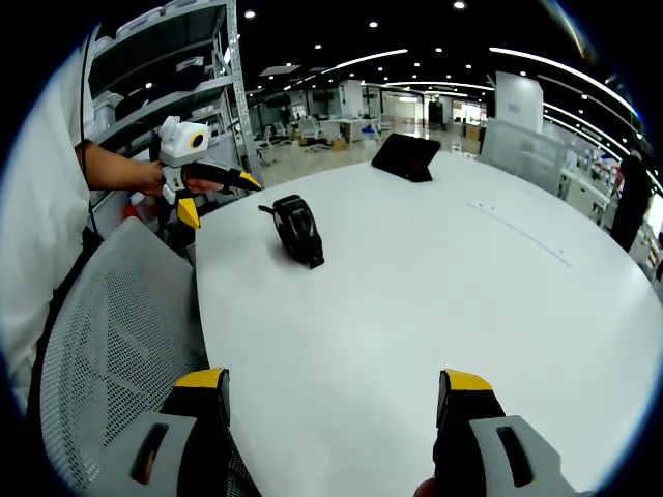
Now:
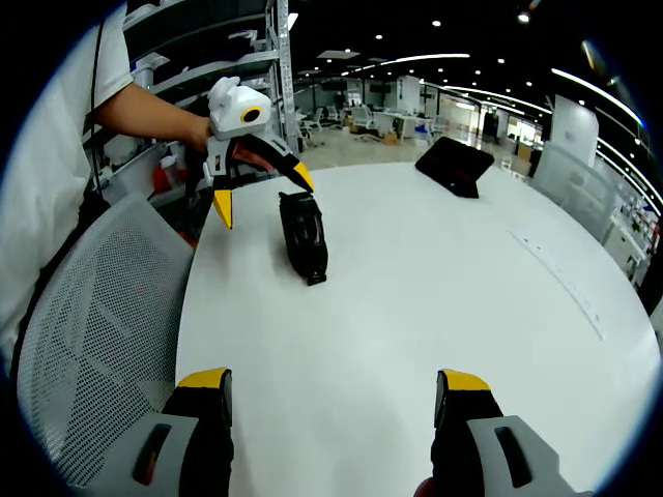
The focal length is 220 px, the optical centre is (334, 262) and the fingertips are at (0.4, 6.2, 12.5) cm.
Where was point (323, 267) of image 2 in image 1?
[320, 252]
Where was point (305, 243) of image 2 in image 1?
[302, 235]
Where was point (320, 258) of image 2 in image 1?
[316, 245]
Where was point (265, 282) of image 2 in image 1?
[272, 274]
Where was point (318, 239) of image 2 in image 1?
[312, 230]
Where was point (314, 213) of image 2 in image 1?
[306, 209]
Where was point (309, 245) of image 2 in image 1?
[305, 236]
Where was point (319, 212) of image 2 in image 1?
[308, 208]
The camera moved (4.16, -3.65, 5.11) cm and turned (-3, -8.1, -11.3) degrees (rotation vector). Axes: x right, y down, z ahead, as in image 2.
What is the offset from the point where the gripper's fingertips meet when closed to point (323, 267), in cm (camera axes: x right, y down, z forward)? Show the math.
Same point in image 1: (320, 252)
Lens distortion: small
Corrected for the turn = (320, 252) rotated by (3, 8.1, 11.3) degrees = (354, 241)
Shift in x = 354 - 323 = 31 px
Pixels from centre = 354 - 334 = 20 px
Depth = (focal length × move right - pixels from centre × move ahead) / shift = (220 × 4.16 - 20 × 5.11) / 31 = (915.2 - 102.2) / 31 = 813 / 31 = 26.2 cm
Right of the camera = (x - centre x) × depth / focal length = (323 - 334) × 26.2 / 220 = -1.3 cm
Down from the camera = (y - centre y) × depth / focal length = (267 - 262) × 26.2 / 220 = 0.6 cm
Offset = (right, down, depth) - fingertips = (-1.3, 0.6, 26.2) - (0.4, 6.2, 12.5) = (-1.7, -5.6, 13.7) cm
Between the fingers? no
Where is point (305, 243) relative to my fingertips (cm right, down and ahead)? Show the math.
Same point in image 1: (302, 235)
Lens distortion: small
Corrected for the turn = (302, 235) rotated by (3, 8.1, 11.3) degrees = (340, 221)
Shift in x = 340 - 305 = 35 px
Pixels from centre = 340 - 334 = 6 px
Depth = (focal length × move right - pixels from centre × move ahead) / shift = (220 × 4.16 - 6 × 5.11) / 35 = (915.2 - 30.66) / 35 = 884.54 / 35 = 25.3 cm
Right of the camera ≈ -3.5 cm
Down from the camera ≈ -2.2 cm
Offset = (right, down, depth) - fingertips = (-3.5, -2.2, 25.3) - (0.4, 6.2, 12.5) = (-3.9, -8.4, 12.8) cm
Between the fingers? no
